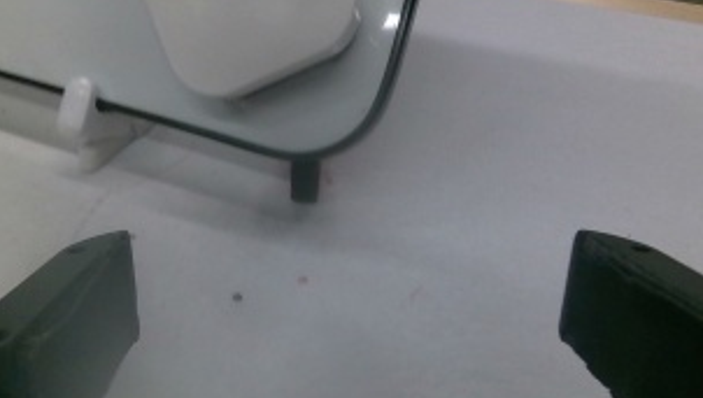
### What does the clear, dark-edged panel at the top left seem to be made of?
It seems to be made of glass or a clear, glass-like plastic.

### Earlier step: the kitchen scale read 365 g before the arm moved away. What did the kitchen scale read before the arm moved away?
The kitchen scale read 365 g.

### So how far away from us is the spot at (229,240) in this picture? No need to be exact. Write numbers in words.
Seventeen centimetres

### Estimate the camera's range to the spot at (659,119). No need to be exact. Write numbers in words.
Twenty-five centimetres

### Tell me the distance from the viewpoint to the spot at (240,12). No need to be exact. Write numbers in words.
Sixteen centimetres

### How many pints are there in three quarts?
There are six pints in three quarts.

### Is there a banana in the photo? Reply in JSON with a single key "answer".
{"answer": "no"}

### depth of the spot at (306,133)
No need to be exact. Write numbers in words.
Seventeen centimetres

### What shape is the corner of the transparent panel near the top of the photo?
The corner is rounded.

